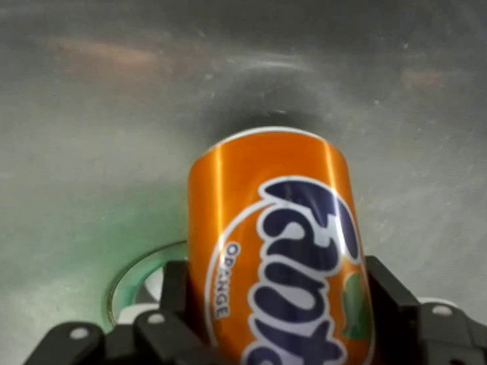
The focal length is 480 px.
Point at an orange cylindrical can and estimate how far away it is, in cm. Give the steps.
Location: (278, 283)
Edges: (190, 278), (362, 250)
Apparent size = sqrt((362 - 190)**2 + (278 - 250)**2) = 174 px
Real size ~ 5.1 cm
Distance from the camera = focal length * real size / apparent size = 480 * 5.1 / 174 = 14.1 cm
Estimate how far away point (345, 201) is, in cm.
14.6
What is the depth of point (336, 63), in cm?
16.5
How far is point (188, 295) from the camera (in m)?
0.150
